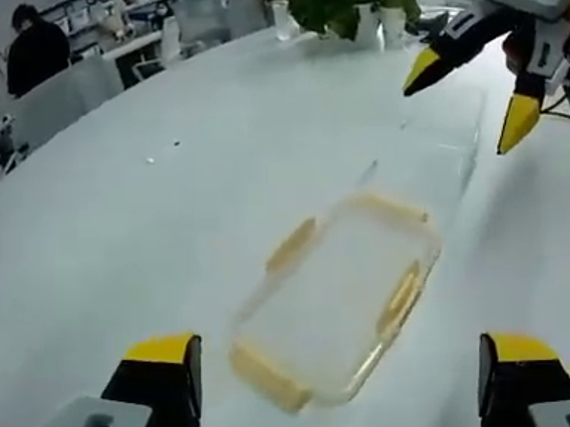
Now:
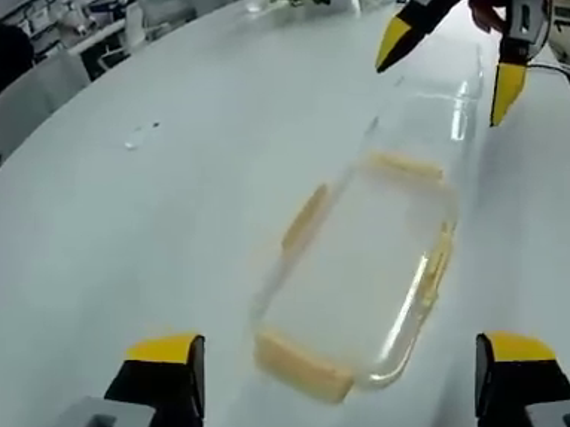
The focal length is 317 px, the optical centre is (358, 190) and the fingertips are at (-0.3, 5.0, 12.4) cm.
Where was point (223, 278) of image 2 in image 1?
[214, 290]
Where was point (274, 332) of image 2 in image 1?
[248, 343]
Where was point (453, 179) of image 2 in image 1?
[437, 222]
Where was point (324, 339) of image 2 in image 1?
[293, 355]
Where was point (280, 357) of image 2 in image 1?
[250, 366]
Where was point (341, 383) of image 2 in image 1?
[299, 395]
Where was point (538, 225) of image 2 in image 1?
[514, 271]
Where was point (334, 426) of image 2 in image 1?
out of view
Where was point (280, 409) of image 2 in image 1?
[245, 411]
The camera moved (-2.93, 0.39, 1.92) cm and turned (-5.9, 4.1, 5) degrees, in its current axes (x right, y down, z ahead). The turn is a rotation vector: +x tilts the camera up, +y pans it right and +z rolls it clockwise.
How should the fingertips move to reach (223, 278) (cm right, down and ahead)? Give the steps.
Match in image 1: (214, 290)
Lens distortion: too large to triangulate
Estimated depth ≈ 21.4 cm
Right of the camera ≈ -10.0 cm
Down from the camera ≈ 6.5 cm
Offset = (right, down, depth) - fingertips = (-10.0, 6.5, 21.4) - (-0.3, 5.0, 12.4) = (-9.7, 1.5, 9.0) cm
Would closing now pinch that exact spot? no
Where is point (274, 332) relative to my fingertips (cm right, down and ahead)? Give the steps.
Match in image 1: (248, 343)
Lens distortion: too large to triangulate
Estimated depth ≈ 18.4 cm
Right of the camera ≈ -5.4 cm
Down from the camera ≈ 9.1 cm
Offset = (right, down, depth) - fingertips = (-5.4, 9.1, 18.4) - (-0.3, 5.0, 12.4) = (-5.1, 4.1, 6.0) cm
Would closing now pinch that exact spot? no
